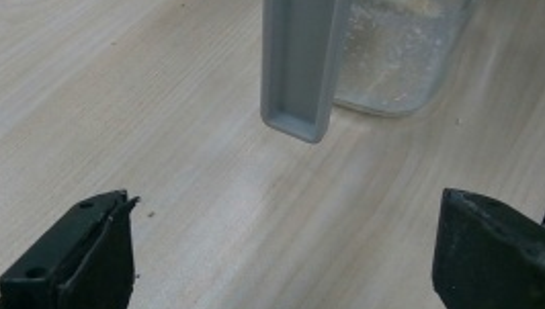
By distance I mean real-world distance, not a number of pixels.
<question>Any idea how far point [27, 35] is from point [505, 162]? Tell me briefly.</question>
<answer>219 millimeters or so.</answer>
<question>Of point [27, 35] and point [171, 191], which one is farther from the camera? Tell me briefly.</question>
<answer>point [27, 35]</answer>
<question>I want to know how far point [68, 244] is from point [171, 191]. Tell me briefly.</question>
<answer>Somewhere around 91 millimeters.</answer>
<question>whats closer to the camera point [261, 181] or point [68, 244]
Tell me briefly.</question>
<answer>It's point [68, 244].</answer>
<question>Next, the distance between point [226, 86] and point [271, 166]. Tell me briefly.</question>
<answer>Close to 46 millimeters.</answer>
